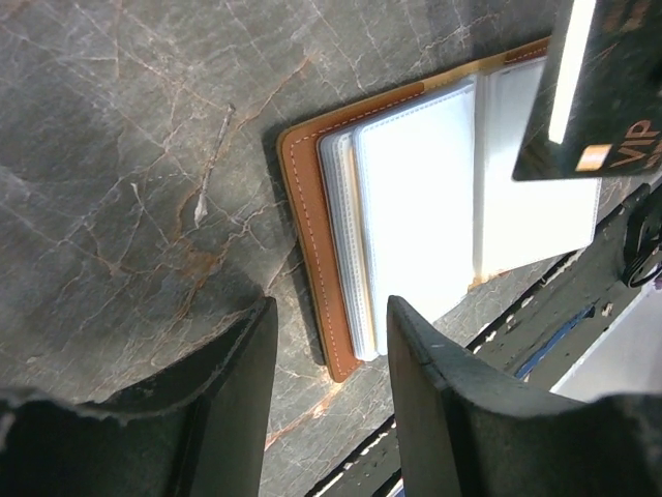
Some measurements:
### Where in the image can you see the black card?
x=614, y=93

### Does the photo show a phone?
No.

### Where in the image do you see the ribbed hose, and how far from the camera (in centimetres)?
Ribbed hose not visible.

